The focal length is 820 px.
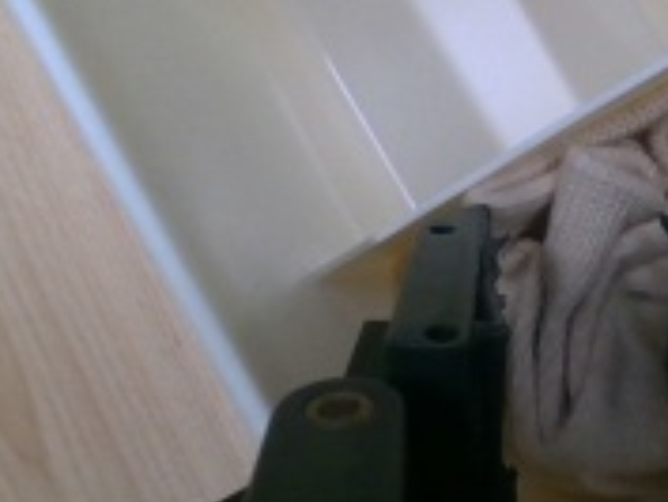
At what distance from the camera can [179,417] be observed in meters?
0.177

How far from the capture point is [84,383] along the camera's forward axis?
0.183m

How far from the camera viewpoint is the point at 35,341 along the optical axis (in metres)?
0.186

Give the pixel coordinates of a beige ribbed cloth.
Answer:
(617, 273)

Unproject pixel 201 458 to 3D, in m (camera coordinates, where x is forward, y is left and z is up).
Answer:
(0.176, 0.025, -0.041)

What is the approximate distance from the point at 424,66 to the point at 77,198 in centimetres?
7.6

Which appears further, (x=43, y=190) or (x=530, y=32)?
(x=43, y=190)

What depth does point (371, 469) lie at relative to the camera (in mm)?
62

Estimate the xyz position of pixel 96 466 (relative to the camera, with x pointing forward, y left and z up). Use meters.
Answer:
(0.183, 0.047, -0.044)

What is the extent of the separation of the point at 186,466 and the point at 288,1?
0.095 metres

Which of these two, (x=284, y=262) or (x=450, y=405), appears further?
(x=284, y=262)

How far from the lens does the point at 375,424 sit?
2.63 inches

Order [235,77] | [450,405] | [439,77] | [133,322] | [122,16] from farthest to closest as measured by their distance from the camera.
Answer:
[133,322] → [439,77] → [235,77] → [122,16] → [450,405]

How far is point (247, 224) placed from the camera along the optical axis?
10.5cm

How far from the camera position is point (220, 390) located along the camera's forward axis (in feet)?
0.570

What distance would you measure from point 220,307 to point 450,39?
86 millimetres

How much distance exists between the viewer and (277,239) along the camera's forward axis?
111mm
